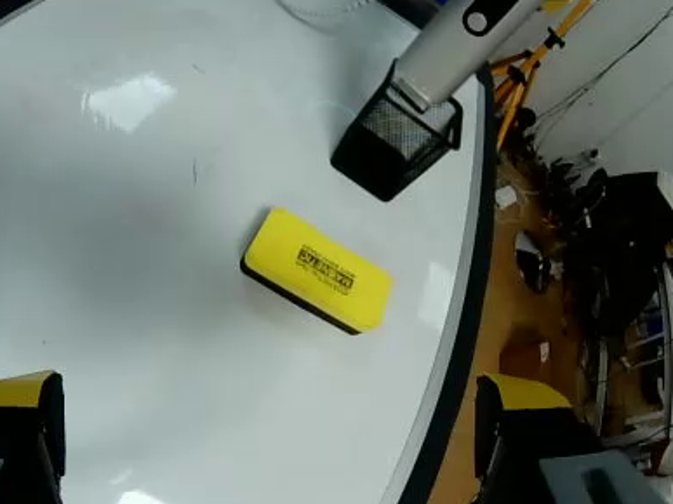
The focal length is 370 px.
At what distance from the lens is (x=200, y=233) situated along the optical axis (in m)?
0.252

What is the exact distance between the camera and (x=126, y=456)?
173mm

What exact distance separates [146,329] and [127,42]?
28.6 cm

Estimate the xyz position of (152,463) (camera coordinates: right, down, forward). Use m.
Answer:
(-0.107, 0.136, 0.180)

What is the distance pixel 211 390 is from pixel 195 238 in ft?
0.353

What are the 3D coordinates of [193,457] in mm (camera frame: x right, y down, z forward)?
(-83, 134, 194)

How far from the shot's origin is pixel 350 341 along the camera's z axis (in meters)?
0.279

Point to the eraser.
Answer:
[317, 270]

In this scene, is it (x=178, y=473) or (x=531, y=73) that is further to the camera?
(x=531, y=73)

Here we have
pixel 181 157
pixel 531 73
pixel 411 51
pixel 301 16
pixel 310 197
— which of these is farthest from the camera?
pixel 531 73

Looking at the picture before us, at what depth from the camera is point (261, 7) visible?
0.398m

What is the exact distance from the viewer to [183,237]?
0.244 meters

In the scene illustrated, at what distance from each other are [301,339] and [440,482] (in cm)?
128.6

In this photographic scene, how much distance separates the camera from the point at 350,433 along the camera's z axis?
25.1 cm

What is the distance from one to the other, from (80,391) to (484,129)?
23.61 inches

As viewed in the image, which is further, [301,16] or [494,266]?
[494,266]

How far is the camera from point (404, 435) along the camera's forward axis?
0.271 meters

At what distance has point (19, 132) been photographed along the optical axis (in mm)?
200
